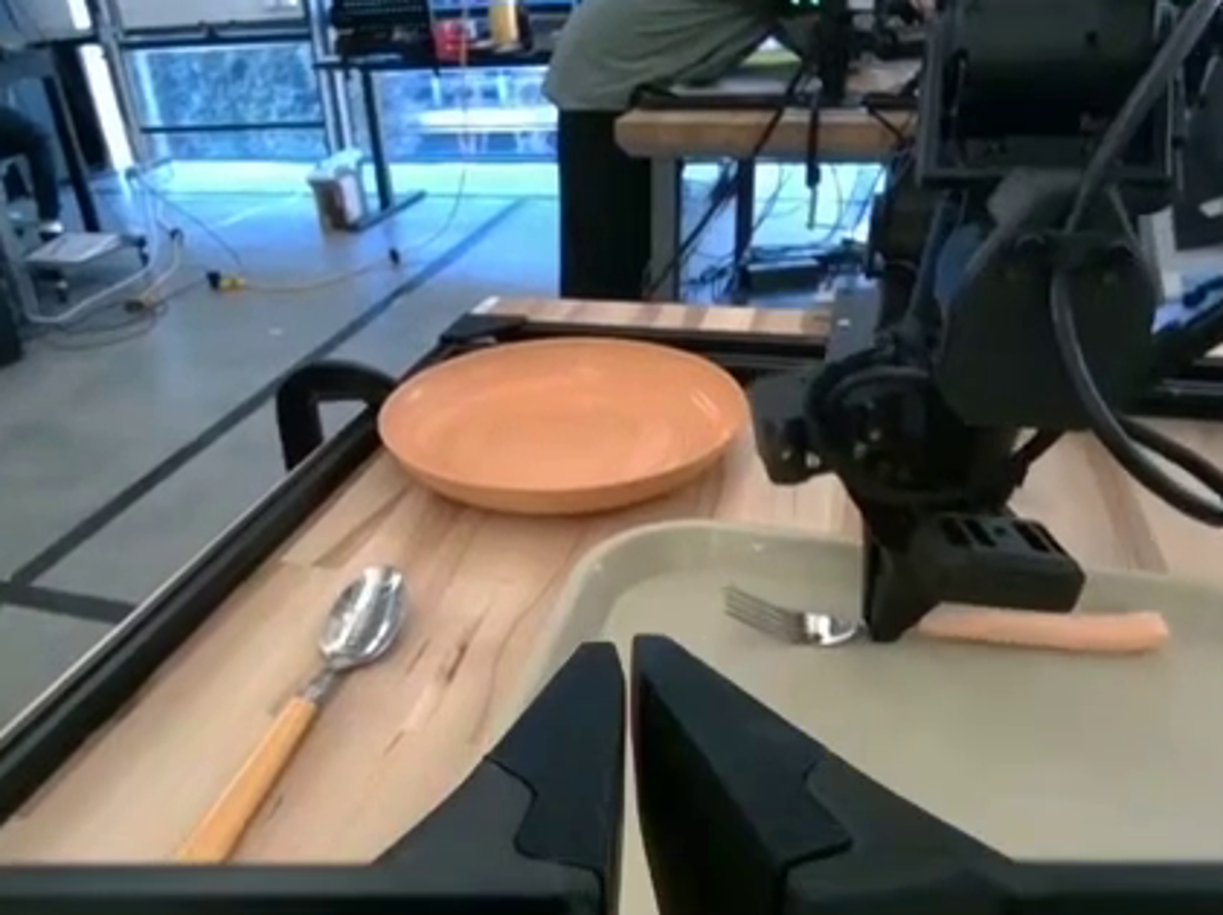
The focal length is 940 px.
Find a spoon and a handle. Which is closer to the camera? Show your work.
Spoon: pixel (370, 605), depth: about 48.8 cm
Handle: pixel (1093, 634), depth: about 44.1 cm
Comparison: 44.1 < 48.8
Answer: handle
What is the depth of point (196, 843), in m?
0.377
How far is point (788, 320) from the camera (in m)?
0.821
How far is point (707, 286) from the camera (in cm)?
275.9
